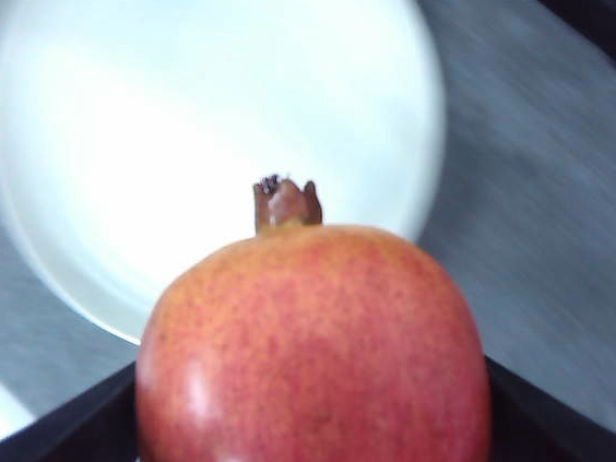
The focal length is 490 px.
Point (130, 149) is 0.0 inches above the table.
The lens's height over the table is 8.9 inches.
